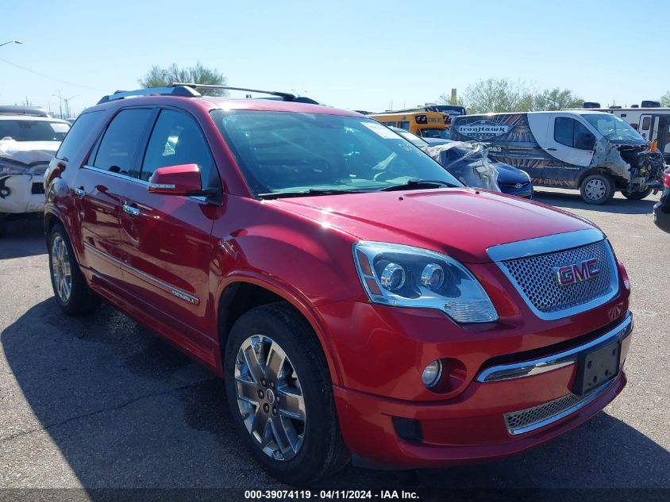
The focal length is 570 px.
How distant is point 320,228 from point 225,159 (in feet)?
2.86

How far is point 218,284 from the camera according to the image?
2.82 m

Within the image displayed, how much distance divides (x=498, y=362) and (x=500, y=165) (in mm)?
8951

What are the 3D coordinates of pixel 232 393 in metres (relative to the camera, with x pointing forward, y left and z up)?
(2.86, 0.52, -0.72)

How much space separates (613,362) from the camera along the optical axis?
2.56 m

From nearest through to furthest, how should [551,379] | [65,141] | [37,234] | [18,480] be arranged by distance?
1. [551,379]
2. [18,480]
3. [65,141]
4. [37,234]

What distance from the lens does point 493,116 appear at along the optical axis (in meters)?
15.2

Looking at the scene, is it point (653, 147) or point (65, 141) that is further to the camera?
point (653, 147)

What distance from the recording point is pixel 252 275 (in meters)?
2.57

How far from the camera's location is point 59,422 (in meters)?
3.20

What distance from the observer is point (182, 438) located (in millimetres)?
3042

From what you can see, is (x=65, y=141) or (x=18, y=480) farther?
(x=65, y=141)

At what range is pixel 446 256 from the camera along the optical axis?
2.23 metres

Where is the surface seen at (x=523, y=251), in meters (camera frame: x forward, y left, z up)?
(2.34, -0.78, 0.00)

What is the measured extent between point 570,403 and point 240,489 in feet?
4.99

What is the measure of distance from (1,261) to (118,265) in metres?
4.15

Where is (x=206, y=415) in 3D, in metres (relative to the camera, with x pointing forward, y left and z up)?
(3.28, 0.75, -0.95)

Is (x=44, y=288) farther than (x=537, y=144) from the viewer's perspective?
No

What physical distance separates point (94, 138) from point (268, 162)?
6.70 ft

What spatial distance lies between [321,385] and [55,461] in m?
1.52

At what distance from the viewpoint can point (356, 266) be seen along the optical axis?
221 centimetres

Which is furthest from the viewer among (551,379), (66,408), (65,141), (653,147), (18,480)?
(653,147)

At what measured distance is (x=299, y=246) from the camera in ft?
7.91
